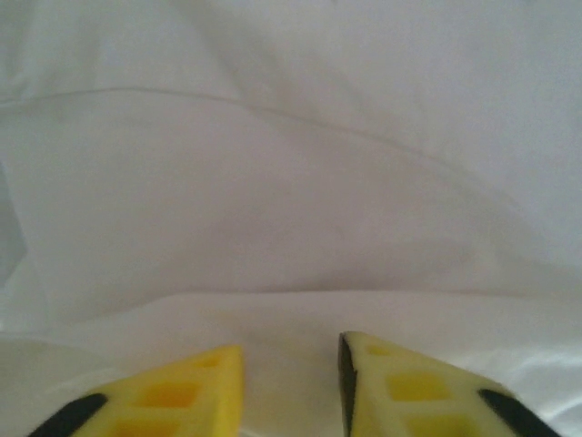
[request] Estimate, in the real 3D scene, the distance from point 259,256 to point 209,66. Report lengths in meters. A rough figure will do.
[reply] 0.07 m
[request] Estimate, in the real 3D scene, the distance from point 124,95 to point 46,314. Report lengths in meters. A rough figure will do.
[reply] 0.08 m
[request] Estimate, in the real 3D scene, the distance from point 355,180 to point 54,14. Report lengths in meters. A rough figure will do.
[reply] 0.11 m
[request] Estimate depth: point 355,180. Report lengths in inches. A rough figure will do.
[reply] 5 in
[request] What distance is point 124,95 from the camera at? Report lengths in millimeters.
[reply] 120 mm
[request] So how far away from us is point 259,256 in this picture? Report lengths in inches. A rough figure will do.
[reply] 5 in
